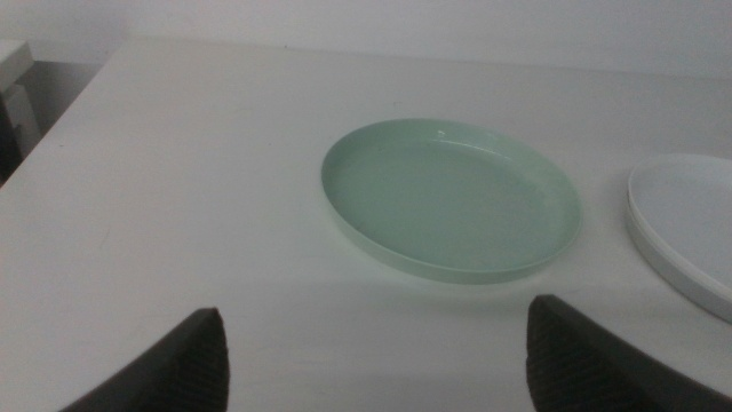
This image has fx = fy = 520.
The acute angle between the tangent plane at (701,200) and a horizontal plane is 1 deg.
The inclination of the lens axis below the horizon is 37 deg.
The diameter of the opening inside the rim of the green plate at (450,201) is 17.9 centimetres.
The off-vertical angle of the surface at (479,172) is 90 deg.
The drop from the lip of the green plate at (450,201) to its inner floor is 1.4 centimetres.
